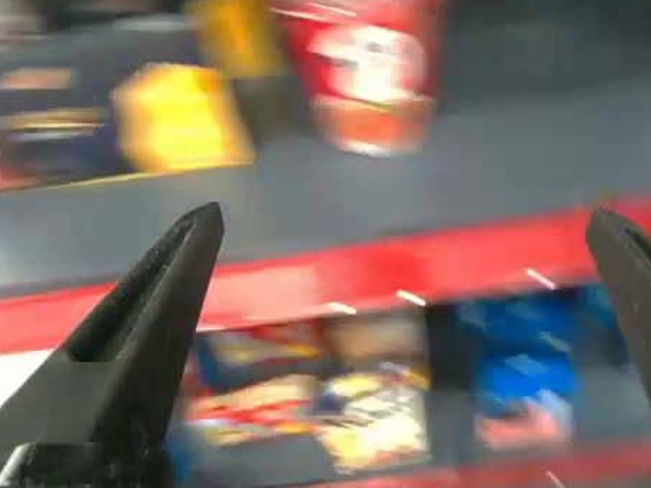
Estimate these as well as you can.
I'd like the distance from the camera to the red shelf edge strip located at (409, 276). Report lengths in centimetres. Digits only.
28.0
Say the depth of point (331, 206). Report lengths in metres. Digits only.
0.303
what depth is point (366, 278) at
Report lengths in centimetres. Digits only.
28.1
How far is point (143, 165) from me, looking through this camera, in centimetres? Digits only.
36.0
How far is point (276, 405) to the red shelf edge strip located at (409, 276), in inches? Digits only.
13.9
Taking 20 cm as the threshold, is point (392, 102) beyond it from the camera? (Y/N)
Y.
